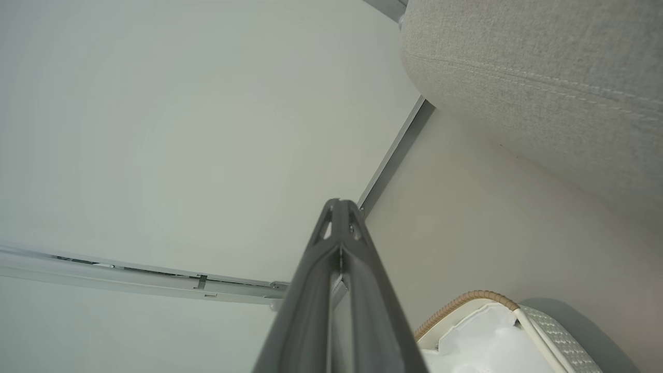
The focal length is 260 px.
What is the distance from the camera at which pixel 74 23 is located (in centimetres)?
47.4

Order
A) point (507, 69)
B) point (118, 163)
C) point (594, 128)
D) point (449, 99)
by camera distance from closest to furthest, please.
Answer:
point (594, 128) → point (507, 69) → point (449, 99) → point (118, 163)

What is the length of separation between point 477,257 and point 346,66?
1.718 ft

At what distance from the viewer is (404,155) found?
2.735 ft

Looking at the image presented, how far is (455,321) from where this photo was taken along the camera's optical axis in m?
0.39

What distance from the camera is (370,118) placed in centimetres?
71.0

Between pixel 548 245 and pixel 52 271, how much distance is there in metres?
1.16

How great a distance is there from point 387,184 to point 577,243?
537mm

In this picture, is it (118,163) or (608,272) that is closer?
(608,272)

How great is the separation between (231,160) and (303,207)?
0.26 metres

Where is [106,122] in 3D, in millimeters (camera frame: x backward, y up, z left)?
(-583, 149, 530)

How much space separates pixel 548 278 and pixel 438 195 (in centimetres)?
29.4

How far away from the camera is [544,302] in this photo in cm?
39.0

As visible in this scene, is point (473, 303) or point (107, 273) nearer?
point (473, 303)

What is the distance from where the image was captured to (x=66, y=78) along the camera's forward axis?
51.9 centimetres

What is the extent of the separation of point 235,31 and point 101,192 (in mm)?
560

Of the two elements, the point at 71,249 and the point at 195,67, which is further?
the point at 71,249

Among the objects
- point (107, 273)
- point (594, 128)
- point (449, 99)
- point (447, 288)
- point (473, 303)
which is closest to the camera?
point (594, 128)

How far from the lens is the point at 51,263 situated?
67.5 centimetres

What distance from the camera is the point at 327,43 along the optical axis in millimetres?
594

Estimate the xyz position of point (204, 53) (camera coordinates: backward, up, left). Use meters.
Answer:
(-0.560, 0.294, 0.282)

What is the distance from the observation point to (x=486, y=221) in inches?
20.36

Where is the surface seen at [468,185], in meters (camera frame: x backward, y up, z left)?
(-0.579, -0.002, -0.314)
